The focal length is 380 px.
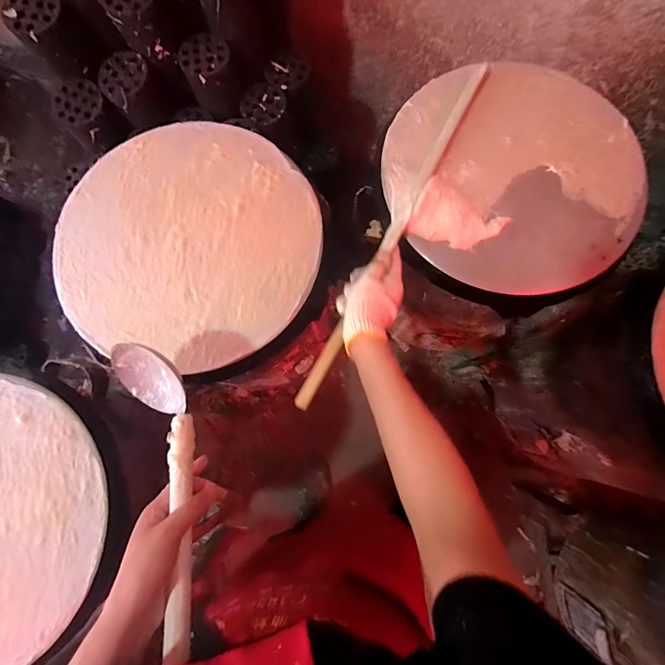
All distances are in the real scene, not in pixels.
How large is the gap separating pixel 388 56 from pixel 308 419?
3.619ft

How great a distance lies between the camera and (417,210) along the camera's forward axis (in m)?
0.523

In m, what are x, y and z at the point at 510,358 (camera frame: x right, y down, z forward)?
(0.441, 0.066, 0.939)

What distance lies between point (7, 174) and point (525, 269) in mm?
1800

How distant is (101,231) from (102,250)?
0.030 metres

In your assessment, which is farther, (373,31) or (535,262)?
(373,31)

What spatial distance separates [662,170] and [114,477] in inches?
67.52

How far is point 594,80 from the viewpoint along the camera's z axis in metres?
0.950

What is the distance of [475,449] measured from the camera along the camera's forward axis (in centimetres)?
143.6

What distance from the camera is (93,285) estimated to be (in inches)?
20.62

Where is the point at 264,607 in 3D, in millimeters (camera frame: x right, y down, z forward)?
(-73, 291, 399)

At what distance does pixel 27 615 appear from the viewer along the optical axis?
1.509 ft

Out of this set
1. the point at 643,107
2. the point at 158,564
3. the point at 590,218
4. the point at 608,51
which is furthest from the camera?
the point at 643,107

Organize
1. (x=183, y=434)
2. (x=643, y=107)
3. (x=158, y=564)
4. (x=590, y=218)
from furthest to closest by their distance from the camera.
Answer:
(x=643, y=107)
(x=590, y=218)
(x=183, y=434)
(x=158, y=564)

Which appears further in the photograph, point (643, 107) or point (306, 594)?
point (643, 107)

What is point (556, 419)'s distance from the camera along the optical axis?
73.5cm

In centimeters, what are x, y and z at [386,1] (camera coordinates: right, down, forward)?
(12.8, -79.4, 90.9)

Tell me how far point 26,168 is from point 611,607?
7.071 feet

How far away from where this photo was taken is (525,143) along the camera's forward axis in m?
0.559

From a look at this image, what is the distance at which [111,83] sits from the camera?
0.716 m

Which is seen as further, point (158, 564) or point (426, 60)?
point (426, 60)

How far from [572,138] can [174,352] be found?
0.648 metres

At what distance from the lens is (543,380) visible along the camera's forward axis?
2.544ft
